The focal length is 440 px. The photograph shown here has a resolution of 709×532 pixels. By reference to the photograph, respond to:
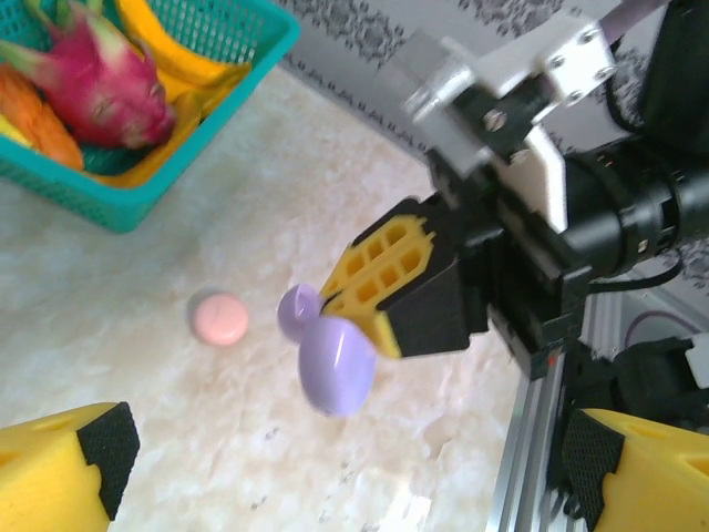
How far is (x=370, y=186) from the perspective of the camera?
57.4cm

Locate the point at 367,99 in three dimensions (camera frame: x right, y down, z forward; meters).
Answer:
(0.033, -0.275, 0.702)

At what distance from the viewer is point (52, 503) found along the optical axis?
70mm

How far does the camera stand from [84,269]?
1.260 feet

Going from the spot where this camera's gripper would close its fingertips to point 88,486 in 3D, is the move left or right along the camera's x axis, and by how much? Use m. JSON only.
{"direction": "left", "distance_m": 0.048}

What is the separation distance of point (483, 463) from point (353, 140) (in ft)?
1.43

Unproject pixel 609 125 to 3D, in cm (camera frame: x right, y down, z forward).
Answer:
(34.9, -19.1, 57.3)

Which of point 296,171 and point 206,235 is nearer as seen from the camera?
point 206,235

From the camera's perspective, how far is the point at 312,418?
0.39 metres

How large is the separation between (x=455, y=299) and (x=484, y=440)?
32.2cm

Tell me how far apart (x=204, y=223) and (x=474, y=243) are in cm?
34.8

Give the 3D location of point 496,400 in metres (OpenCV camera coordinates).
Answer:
(0.164, 0.143, 0.474)

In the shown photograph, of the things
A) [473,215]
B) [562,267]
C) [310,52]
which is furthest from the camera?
[310,52]

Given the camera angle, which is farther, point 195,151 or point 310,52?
point 310,52

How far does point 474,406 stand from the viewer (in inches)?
18.13

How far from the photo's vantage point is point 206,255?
43.6cm

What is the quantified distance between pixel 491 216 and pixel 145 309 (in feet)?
1.06

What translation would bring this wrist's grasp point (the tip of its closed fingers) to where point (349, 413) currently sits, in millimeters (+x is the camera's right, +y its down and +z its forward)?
(0, 21, 73)

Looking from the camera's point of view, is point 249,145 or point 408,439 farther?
point 249,145

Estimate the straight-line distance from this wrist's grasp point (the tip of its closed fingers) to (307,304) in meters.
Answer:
0.09

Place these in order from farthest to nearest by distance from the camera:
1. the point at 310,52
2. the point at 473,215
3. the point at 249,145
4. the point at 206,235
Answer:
the point at 310,52 > the point at 249,145 > the point at 206,235 > the point at 473,215

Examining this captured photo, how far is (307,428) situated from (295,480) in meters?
0.04

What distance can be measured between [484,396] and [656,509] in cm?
42.6

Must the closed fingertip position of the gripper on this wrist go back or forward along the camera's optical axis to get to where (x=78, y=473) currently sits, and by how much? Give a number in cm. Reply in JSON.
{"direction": "back", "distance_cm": 1.8}

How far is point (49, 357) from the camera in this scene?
340 mm

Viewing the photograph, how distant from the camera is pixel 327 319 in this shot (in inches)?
6.60

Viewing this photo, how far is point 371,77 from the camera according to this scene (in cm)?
67.3
